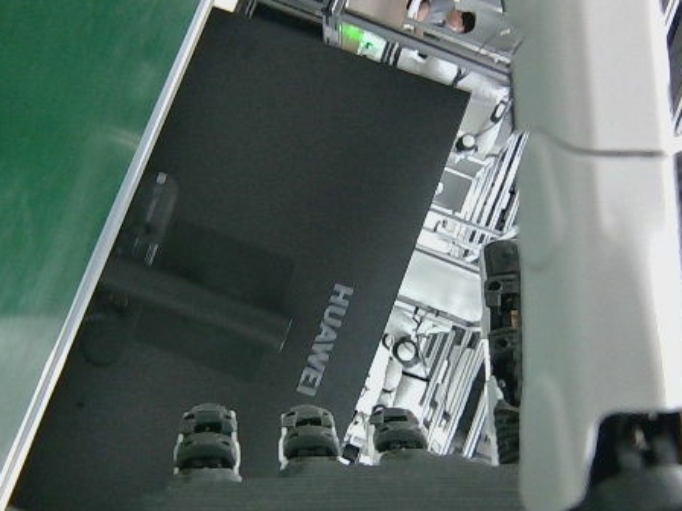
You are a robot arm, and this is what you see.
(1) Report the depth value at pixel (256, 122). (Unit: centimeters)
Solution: 67.1 centimeters.
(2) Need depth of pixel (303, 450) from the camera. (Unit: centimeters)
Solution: 20.4 centimeters.
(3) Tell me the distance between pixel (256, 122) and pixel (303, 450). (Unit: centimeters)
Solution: 50.5 centimeters.
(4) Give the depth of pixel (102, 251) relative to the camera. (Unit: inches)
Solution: 11.0 inches.
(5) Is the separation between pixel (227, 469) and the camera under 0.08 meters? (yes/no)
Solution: No.
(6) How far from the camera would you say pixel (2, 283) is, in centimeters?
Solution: 20.4 centimeters.
